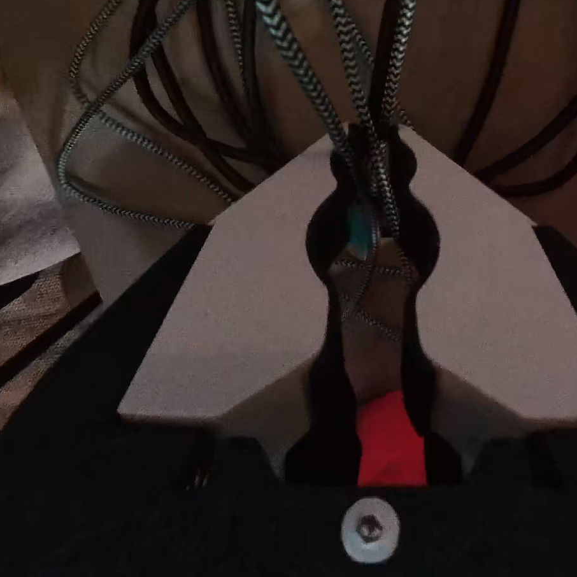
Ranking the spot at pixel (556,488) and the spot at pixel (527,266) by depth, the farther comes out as the spot at pixel (527,266).
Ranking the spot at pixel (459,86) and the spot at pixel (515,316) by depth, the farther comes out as the spot at pixel (459,86).
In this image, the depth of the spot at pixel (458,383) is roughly 7.0 cm.
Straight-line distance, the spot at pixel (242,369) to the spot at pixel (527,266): 4.8 cm.
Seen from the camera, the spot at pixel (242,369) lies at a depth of 7.6 cm.
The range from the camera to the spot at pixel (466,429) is 7.3 cm.
